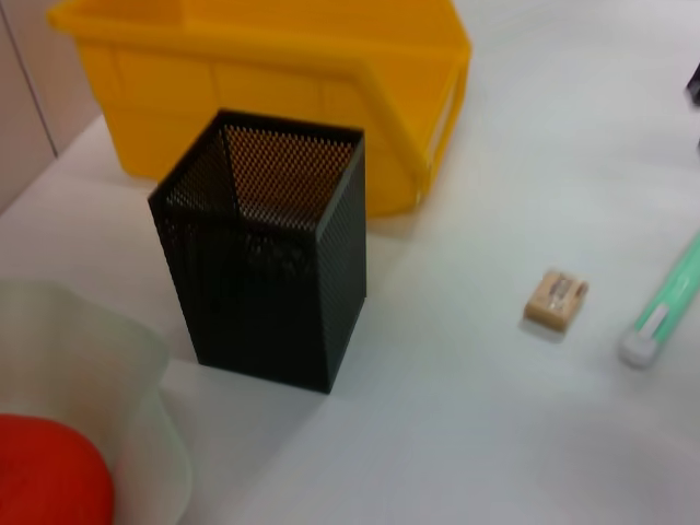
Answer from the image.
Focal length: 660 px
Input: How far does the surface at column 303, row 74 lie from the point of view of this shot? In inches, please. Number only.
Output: 13.5
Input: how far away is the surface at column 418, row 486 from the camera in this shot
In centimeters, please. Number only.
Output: 29.3
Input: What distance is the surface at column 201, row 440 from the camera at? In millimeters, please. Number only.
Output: 311
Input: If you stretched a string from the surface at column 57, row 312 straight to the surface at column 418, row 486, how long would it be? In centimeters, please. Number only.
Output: 18.1
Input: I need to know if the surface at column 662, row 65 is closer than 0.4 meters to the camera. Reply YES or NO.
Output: NO
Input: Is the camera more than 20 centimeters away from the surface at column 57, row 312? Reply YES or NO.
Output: YES
